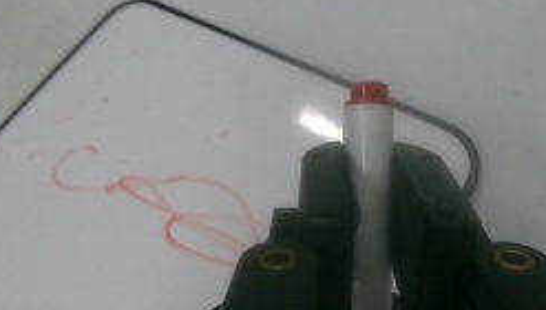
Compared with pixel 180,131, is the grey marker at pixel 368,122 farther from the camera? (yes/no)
no
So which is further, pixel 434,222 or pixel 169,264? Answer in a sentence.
Pixel 169,264 is farther.
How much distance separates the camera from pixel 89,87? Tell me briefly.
Somewhere near 243 mm.
